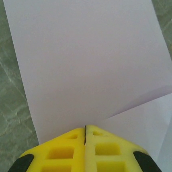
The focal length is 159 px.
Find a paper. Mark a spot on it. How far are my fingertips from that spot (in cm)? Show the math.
Where the fingertips would meet: pixel (88, 134), depth ~ 9.4 cm
Paper: pixel (88, 59), depth ~ 10.4 cm
Ahead = object depth - fingertip depth = 10.4 - 9.4 = 1.0 cm
Right of the fingertips ~ 0.0 cm
Down from the fingertips ~ -4.5 cm
Total distance = sqrt(ahead**2 + right**2 + down**2) = sqrt(1.0**2 + 0.0**2 + (-4.5)**2) = 4.6 cm
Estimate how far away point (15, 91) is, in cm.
9.5
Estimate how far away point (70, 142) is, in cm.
7.2
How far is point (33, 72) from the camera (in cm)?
9.9
